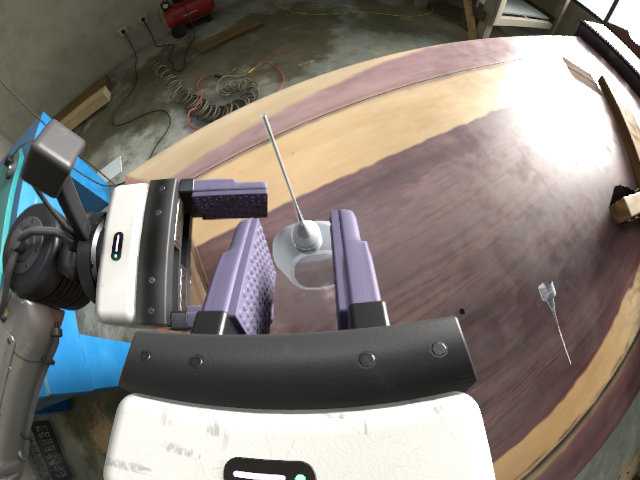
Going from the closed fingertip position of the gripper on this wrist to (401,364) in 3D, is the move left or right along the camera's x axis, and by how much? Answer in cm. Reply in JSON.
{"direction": "right", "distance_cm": 2.8}

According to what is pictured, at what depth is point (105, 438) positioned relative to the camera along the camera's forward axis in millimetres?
785

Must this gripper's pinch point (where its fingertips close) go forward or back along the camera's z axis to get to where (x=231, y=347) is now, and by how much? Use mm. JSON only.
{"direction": "back", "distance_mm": 67}

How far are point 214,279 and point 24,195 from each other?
1163 mm

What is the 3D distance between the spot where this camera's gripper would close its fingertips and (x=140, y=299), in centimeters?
9.9

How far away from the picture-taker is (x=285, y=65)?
56.28 inches

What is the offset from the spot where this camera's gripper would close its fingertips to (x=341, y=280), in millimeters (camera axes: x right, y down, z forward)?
(16, 10, -44)

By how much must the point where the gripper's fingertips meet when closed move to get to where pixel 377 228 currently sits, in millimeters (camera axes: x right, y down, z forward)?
(62, -13, 115)

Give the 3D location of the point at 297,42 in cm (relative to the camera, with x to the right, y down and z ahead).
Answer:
(-15.3, -134.5, 152.2)

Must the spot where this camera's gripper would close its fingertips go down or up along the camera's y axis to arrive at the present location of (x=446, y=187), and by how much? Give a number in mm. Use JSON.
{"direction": "up", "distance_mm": 56}

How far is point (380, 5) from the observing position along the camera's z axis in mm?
1705

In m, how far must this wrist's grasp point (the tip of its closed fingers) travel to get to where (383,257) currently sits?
0.125

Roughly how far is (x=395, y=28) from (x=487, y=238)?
6.802 ft

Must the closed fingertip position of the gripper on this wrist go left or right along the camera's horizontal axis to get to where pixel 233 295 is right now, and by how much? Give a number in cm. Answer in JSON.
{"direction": "left", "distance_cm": 1.9}

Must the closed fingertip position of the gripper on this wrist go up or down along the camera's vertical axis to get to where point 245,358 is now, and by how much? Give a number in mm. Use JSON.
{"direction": "down", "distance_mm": 27}

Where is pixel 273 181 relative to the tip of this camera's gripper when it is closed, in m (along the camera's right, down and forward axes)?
(-0.038, -0.062, 0.140)

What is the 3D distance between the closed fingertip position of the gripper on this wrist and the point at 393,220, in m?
0.141

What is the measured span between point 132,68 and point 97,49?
0.540 metres

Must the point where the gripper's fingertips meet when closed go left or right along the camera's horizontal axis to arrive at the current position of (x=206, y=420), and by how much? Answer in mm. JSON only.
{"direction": "left", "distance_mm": 16}

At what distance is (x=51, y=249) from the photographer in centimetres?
11.8
